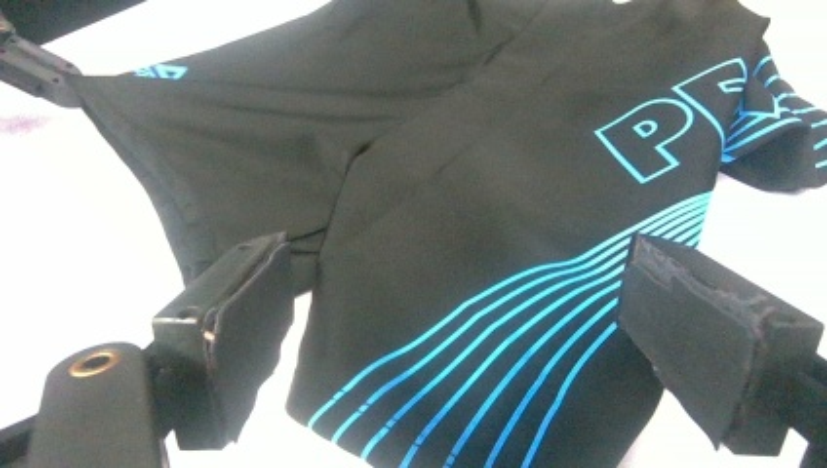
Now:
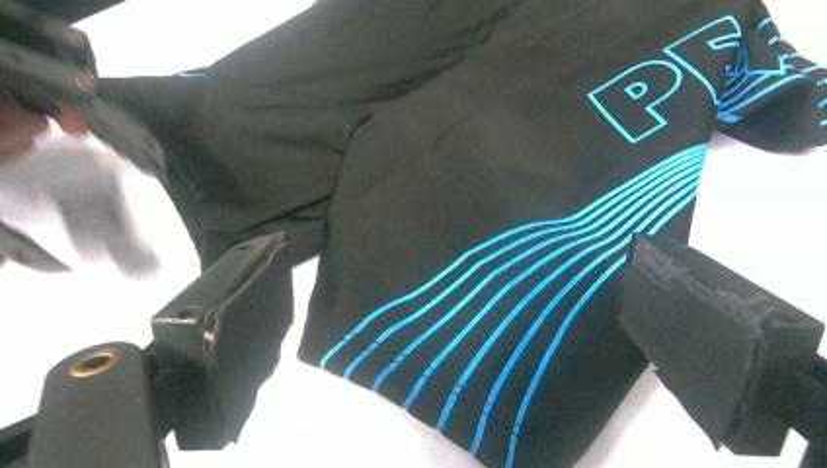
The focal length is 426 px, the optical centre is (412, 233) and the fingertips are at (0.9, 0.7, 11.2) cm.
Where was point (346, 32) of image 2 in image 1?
[345, 44]
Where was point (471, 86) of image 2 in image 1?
[474, 114]
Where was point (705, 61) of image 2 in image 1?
[715, 103]
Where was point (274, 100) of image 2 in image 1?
[266, 114]
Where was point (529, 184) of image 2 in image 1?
[534, 224]
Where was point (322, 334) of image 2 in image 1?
[312, 389]
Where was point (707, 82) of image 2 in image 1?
[717, 124]
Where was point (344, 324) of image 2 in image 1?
[334, 380]
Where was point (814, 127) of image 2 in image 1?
[810, 169]
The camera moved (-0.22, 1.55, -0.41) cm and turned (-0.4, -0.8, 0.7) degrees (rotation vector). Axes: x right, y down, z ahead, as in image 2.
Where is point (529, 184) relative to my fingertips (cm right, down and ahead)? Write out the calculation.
Same point in image 1: (534, 224)
Lens distortion: small
With the camera's turn undone = (534, 224) rotated by (0.4, 0.8, -0.7) degrees = (540, 219)
Parallax in y = 219 - 184 = 35 px
Pixels from centre = 219 - 233 = -14 px
Depth = (focal length * move down - pixels from centre * move ahead) / parallax = (426 * 1.55 - (-14) * (-0.41)) / 35 = (660.3 - 5.74) / 35 = 654.56 / 35 = 18.7 cm
Right of the camera = (x - centre x) * depth / focal length = (529 - 412) * 18.7 / 426 = 5.1 cm
Down from the camera = (y - centre y) * depth / focal length = (184 - 233) * 18.7 / 426 = -2.2 cm
Offset = (right, down, depth) - fingertips = (5.1, -2.2, 18.7) - (0.9, 0.7, 11.2) = (4.2, -2.9, 7.5) cm
Is that point where the fingertips would close? no
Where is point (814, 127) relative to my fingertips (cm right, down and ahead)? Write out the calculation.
Same point in image 1: (810, 169)
Lens distortion: small
With the camera's turn undone = (810, 169) rotated by (0.4, 0.8, -0.7) degrees = (821, 160)
Parallax in y = 160 - 127 = 33 px
Pixels from centre = 160 - 233 = -73 px
Depth = (focal length * move down - pixels from centre * move ahead) / parallax = (426 * 1.55 - (-73) * (-0.41)) / 33 = (660.3 - 29.93) / 33 = 630.37 / 33 = 19.1 cm
Right of the camera ~ 18.2 cm
Down from the camera ~ -4.8 cm
Offset = (right, down, depth) - fingertips = (18.2, -4.8, 19.1) - (0.9, 0.7, 11.2) = (17.3, -5.5, 7.9) cm
Is that point where the fingertips would close? no
